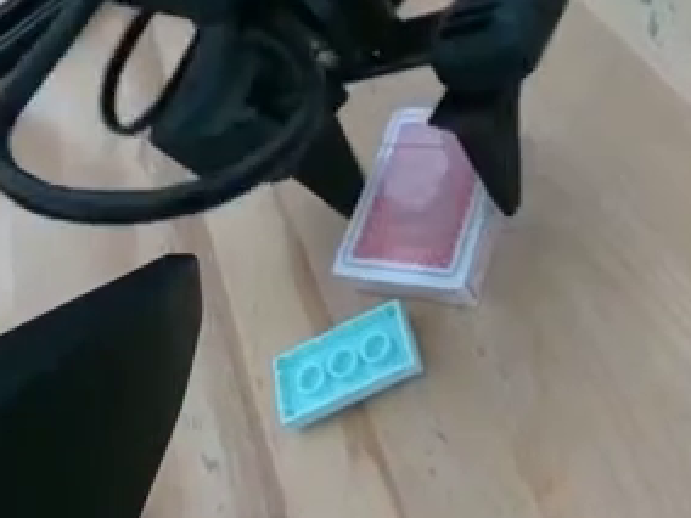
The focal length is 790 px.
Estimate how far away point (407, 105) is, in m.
0.420
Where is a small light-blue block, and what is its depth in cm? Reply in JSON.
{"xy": [344, 366], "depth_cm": 33.7}
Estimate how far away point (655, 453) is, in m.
0.270
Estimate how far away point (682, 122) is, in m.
0.338
